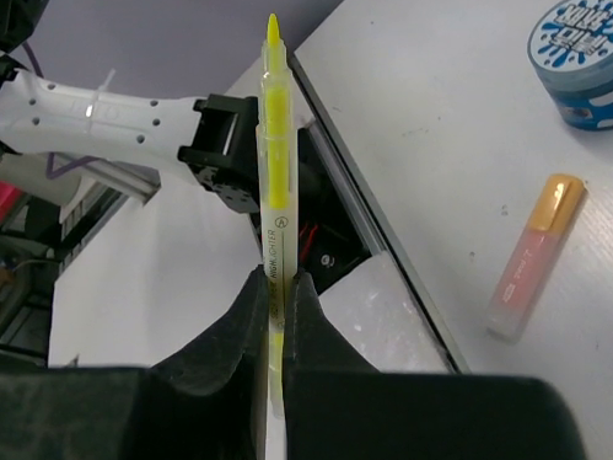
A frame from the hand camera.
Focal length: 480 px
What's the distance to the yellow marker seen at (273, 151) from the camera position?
Somewhere near 11 cm.
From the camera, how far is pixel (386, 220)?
Around 43 cm.
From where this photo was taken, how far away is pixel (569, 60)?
The depth is 30 cm.
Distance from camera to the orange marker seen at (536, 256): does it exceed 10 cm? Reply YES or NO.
YES
